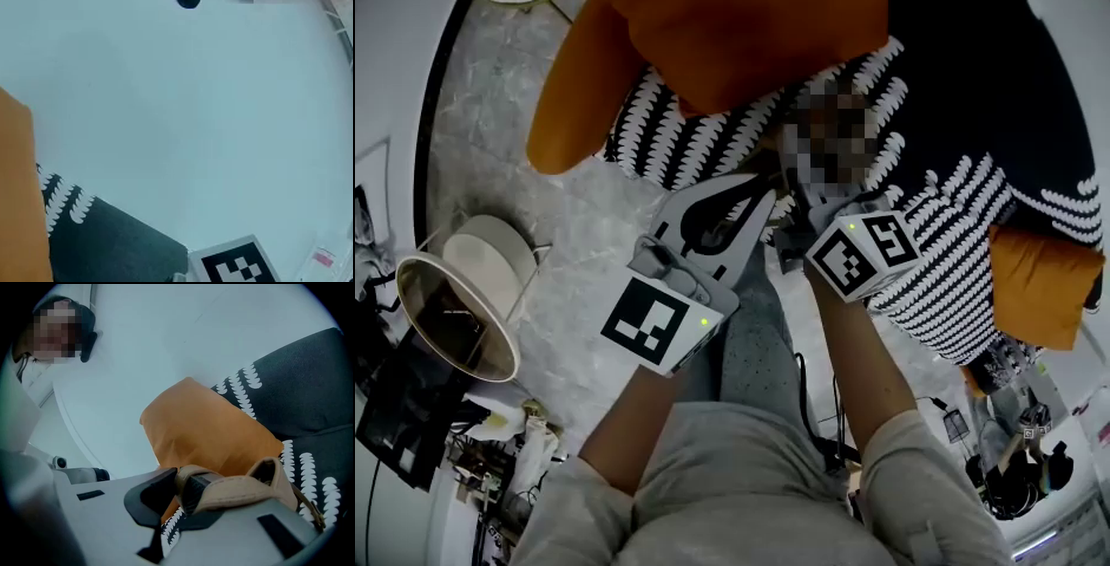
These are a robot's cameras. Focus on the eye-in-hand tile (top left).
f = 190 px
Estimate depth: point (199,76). Somewhere near 76.1 centimeters.
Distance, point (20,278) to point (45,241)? Looks like 11.2 centimeters.
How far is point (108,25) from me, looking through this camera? 58.7 centimeters, roughly.
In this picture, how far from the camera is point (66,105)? About 50.3 centimeters from the camera.
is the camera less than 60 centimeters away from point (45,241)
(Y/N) Y
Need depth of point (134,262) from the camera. 50.7 centimeters.
